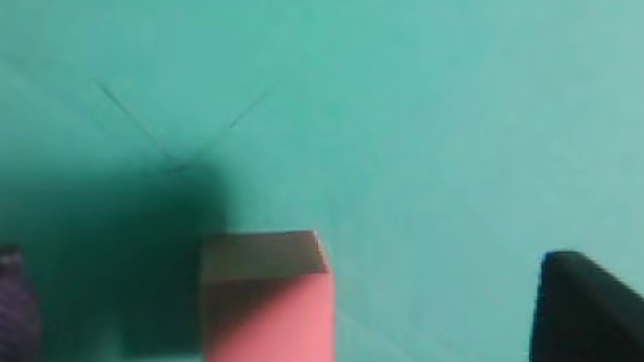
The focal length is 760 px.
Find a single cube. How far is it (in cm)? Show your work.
Pixel: (267, 316)
Opposite edges: (201, 320), (334, 314)
Size in the image = sqrt((334 - 201)^2 + (320 - 314)^2) = 133 px
True size: about 3.1 cm
Depth = focal length * true size / size in the image = 760 * 3.1 / 133 = 17.7 cm
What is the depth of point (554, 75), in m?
0.202
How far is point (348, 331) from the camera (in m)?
0.210
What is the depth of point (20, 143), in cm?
19.3
